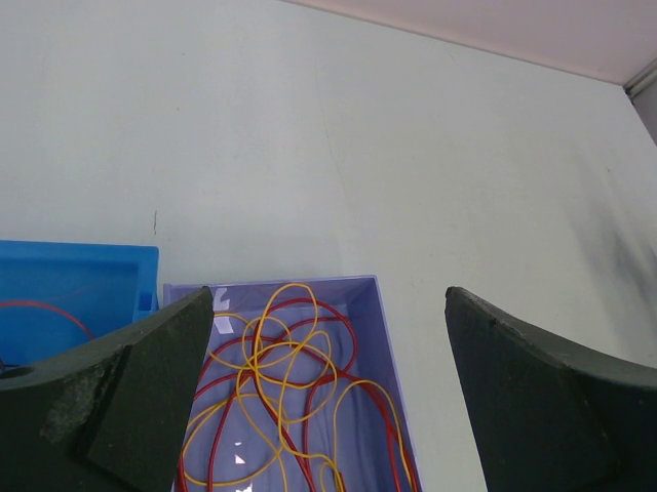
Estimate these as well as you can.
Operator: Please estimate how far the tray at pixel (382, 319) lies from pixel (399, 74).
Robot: 16.4 inches.
